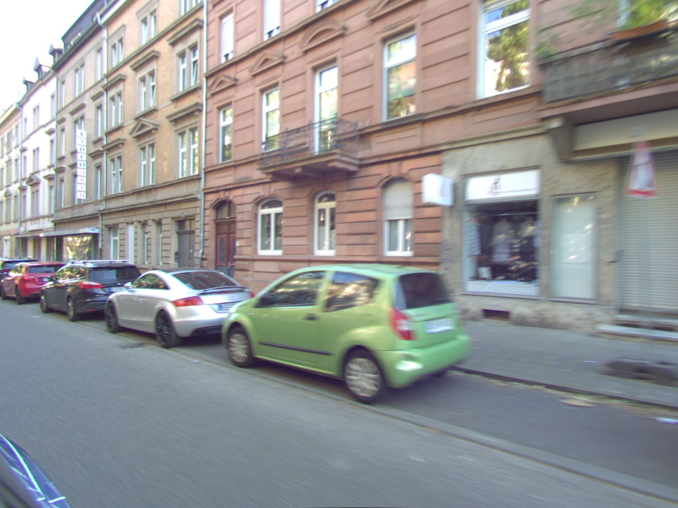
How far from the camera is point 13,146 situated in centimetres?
4219

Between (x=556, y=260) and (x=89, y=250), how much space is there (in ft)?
94.4

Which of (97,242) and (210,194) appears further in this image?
(97,242)

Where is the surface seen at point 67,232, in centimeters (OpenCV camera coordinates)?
(-1656, -129, 2663)

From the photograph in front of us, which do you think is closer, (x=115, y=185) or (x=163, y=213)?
(x=163, y=213)

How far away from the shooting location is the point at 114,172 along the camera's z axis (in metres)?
24.3

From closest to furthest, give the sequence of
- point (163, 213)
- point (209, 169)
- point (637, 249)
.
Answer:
point (637, 249), point (209, 169), point (163, 213)

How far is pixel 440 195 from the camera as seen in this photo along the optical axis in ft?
30.0

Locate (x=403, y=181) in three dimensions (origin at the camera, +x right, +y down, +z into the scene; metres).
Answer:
(1.69, -1.83, 10.94)

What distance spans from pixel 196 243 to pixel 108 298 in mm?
8310

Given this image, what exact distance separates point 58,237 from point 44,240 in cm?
689

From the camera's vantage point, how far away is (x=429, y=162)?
10.1m

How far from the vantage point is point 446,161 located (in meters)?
9.69

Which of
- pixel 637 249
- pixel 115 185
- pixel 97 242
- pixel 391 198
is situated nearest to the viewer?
pixel 637 249

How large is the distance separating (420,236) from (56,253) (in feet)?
101

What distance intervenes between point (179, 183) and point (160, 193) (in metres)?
2.08

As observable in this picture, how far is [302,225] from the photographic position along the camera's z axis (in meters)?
13.2

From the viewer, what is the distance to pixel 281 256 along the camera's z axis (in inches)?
549

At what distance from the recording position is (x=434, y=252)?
9929mm

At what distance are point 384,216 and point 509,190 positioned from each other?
3519mm

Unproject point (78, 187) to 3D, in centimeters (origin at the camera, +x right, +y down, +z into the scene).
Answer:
(-1578, -395, 2643)

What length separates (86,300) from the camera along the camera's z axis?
1056 cm

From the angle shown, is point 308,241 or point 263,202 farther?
point 263,202
